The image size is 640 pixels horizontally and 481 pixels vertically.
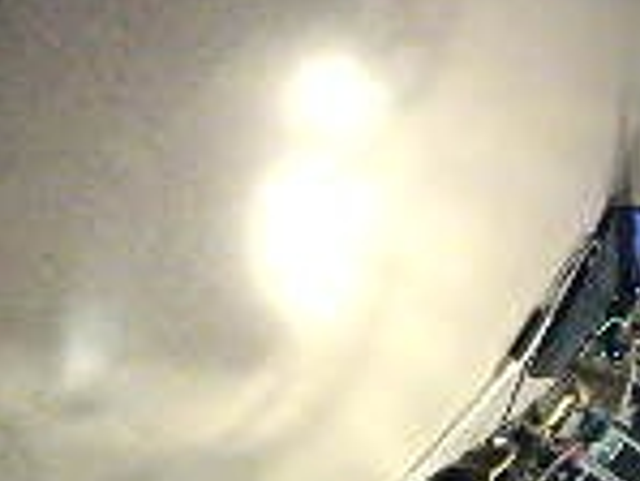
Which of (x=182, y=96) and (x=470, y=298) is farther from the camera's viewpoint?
(x=470, y=298)

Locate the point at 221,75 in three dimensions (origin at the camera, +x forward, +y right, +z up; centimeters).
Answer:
(9.7, -3.3, 5.5)

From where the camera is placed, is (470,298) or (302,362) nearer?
(302,362)

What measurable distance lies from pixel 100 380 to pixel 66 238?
66 millimetres

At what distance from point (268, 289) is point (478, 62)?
160mm

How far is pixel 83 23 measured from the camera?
0.229ft

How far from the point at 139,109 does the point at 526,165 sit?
9.31 inches

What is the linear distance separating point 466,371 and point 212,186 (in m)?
0.28

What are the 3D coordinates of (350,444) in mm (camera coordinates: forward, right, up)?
(227, 24, -158)

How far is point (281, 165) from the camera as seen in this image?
0.12m

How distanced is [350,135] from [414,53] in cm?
5.1

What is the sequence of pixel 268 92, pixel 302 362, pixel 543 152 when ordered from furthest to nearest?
pixel 543 152
pixel 302 362
pixel 268 92

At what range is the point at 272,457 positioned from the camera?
0.19 m

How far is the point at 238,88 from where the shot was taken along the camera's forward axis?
0.332ft

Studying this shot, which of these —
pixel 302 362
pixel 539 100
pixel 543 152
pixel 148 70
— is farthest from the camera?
pixel 543 152

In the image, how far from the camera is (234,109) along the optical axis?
104mm

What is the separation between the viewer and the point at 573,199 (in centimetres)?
27.4

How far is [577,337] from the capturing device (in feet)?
1.48

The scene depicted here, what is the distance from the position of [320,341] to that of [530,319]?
279 millimetres

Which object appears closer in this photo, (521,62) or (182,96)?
(182,96)

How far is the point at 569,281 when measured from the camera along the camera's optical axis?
1.162ft

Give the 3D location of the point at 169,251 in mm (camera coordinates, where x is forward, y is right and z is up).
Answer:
(112, -55, -5)

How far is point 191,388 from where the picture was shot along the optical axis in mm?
139
